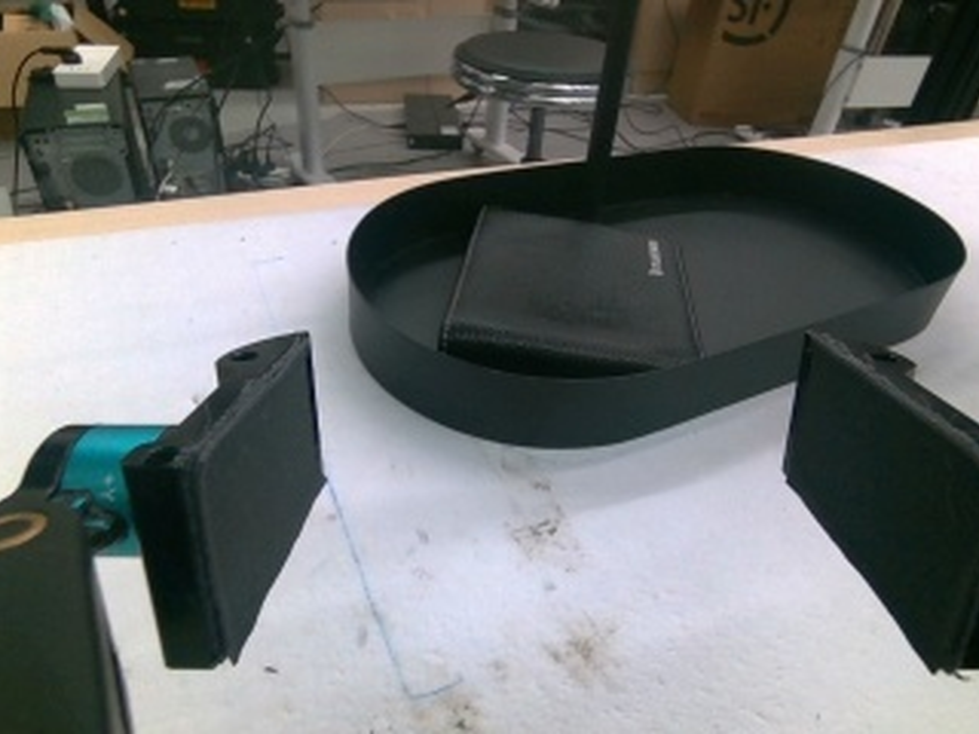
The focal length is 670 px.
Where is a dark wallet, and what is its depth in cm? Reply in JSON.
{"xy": [570, 298], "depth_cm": 26.5}
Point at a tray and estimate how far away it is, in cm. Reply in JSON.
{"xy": [818, 252], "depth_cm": 35.2}
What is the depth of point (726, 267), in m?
0.330
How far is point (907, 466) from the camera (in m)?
0.079
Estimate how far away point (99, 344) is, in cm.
24.8
